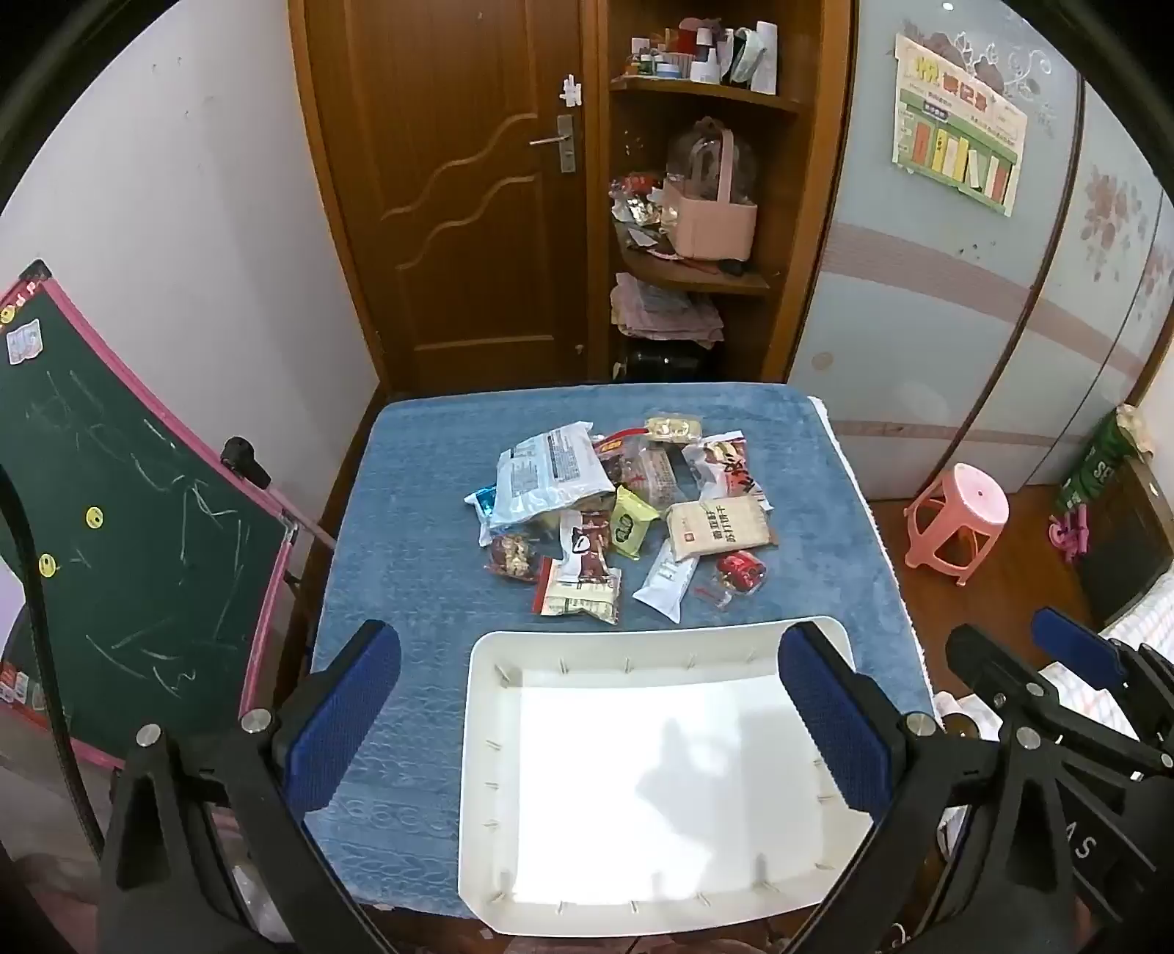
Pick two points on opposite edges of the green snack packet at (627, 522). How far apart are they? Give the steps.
Physical size ≈ 5.1 cm
Edges: (614, 547), (640, 499)
Apparent size = √((640 - 614)² + (547 - 499)²) = 55 px
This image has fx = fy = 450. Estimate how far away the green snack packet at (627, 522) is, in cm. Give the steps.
Depth = focal length × physical size / apparent size = 450 × 5.1 / 55 = 41.7 cm
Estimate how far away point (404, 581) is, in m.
0.41
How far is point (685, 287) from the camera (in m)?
0.72
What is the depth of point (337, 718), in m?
0.08
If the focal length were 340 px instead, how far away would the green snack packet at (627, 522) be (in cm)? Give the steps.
Depth = focal length × physical size / apparent size = 340 × 5.1 / 55 = 31.5 cm
